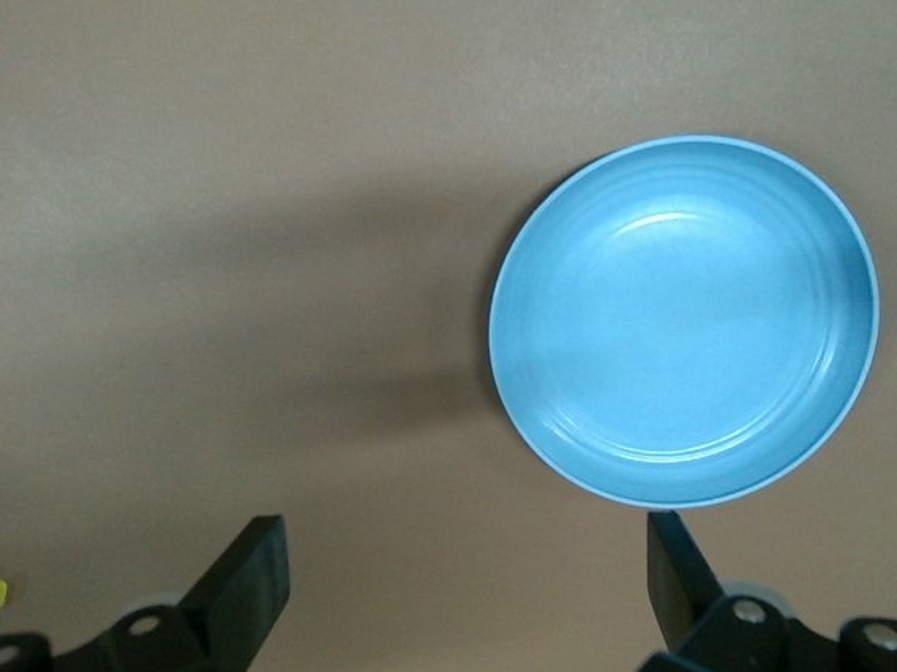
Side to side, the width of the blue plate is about 195 mm.
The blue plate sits 327 mm from the camera.
